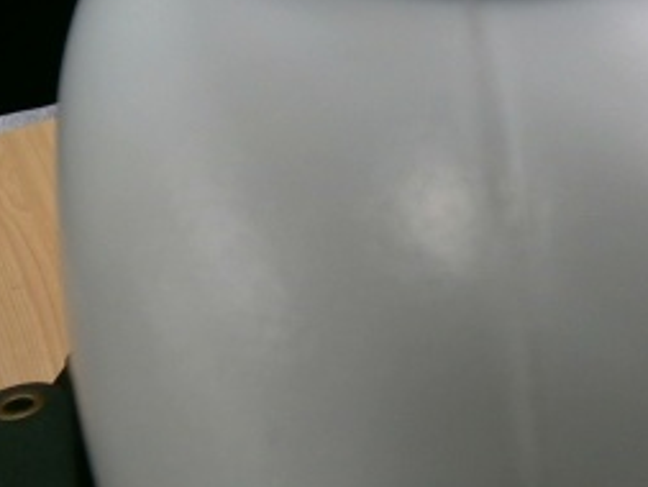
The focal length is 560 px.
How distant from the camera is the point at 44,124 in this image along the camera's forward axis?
48.7 cm

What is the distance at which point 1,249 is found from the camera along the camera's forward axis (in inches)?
15.22

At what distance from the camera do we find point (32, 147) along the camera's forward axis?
46.4cm

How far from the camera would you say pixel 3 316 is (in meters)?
0.350

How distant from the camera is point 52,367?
1.080ft

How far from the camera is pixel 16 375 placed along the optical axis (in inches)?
12.70
